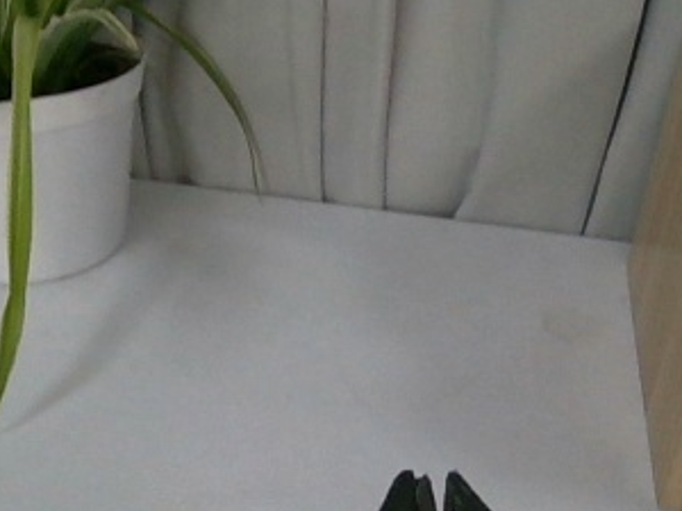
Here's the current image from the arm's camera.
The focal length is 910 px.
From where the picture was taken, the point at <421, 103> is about 0.668 m away.
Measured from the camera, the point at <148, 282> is 0.612 m away.
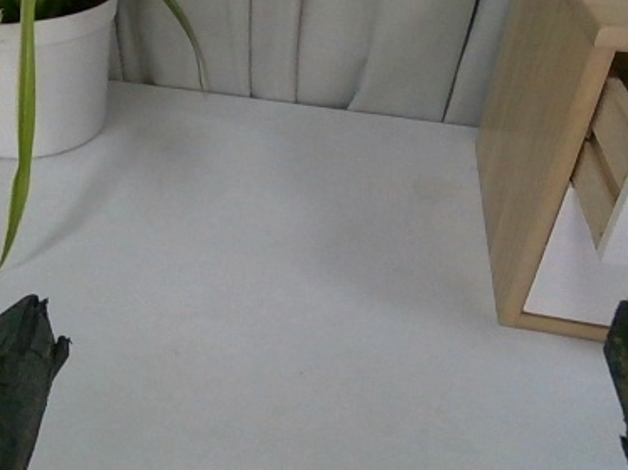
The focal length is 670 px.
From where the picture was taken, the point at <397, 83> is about 0.672 m away.
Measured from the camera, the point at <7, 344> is 0.083 m away.
